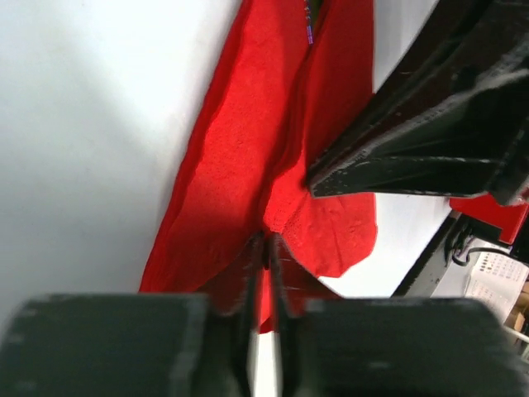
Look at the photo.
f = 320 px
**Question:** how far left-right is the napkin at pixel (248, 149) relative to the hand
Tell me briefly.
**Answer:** Maybe 0.2 inches to the left.

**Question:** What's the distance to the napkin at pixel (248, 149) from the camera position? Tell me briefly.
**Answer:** It's 4.9 inches away.

